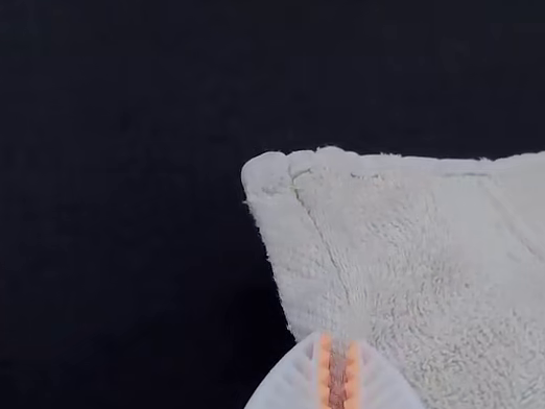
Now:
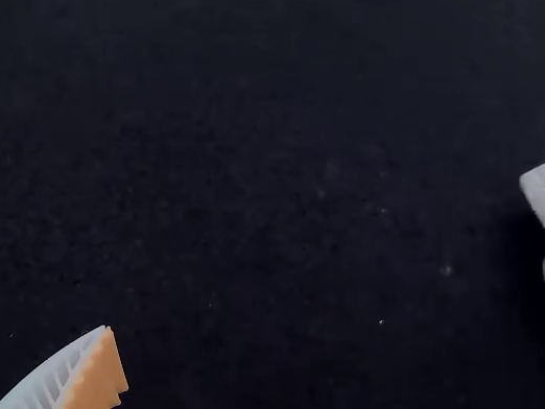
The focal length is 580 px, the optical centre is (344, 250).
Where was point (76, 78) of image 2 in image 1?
out of view
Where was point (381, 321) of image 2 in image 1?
out of view
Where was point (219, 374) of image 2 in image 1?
out of view
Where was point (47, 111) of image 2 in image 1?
out of view
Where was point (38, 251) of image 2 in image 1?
out of view
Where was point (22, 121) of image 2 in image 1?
out of view
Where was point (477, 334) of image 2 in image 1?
out of view
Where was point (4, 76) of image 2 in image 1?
out of view
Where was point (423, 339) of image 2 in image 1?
out of view
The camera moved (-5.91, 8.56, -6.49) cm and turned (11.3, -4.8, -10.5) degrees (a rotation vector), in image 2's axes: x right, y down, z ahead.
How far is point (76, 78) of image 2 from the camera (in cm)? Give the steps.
Same point in image 1: out of view, so can't triangulate
Depth ≈ 22.1 cm
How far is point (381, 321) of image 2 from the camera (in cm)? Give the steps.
Same point in image 1: out of view, so can't triangulate
Depth ≈ 20.1 cm
